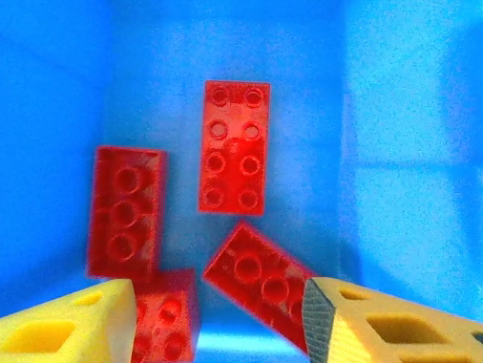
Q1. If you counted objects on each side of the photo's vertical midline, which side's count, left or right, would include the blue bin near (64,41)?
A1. left

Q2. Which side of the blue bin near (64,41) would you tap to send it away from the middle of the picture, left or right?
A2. right

